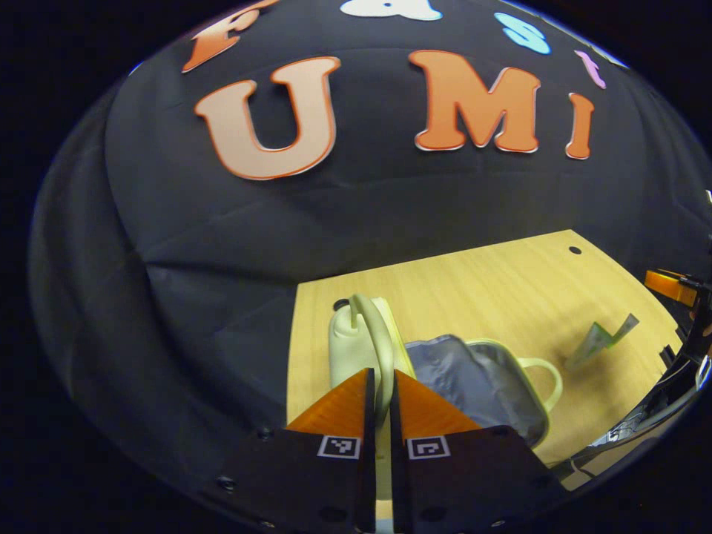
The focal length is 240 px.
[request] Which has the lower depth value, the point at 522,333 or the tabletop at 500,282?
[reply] the point at 522,333
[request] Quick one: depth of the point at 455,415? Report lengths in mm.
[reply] 79 mm
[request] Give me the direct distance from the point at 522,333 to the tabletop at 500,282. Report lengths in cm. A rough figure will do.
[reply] 16 cm
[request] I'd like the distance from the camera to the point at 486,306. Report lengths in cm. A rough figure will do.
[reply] 43 cm
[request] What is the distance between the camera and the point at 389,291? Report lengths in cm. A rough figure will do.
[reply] 56 cm
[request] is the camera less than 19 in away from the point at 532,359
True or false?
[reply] true
